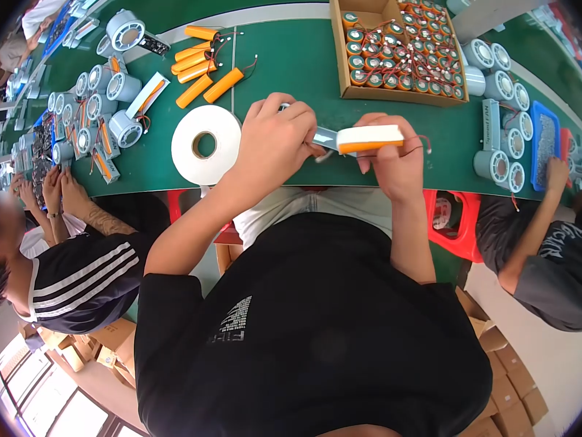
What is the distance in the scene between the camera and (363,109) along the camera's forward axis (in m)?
0.310

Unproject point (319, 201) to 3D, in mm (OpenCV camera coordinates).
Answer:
(61, -36, 471)

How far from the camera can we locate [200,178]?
34.6 centimetres

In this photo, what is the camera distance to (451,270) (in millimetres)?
1088

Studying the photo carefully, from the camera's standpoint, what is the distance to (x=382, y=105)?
301 millimetres

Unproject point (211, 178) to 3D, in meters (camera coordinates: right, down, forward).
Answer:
(-0.128, -0.064, 0.343)

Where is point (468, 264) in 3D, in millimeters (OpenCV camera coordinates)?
(1142, 295, 1089)

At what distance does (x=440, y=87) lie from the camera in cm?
22.1

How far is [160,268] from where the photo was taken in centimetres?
29.3

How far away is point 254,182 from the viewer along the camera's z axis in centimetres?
25.9

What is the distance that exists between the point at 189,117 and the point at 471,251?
0.950 metres

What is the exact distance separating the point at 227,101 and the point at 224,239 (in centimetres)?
74.0

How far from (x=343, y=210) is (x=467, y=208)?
0.580 metres

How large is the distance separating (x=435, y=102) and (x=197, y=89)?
0.384m

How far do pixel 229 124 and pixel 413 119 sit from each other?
0.296m

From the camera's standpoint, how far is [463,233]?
66.9 cm

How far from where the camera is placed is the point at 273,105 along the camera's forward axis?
0.251 meters
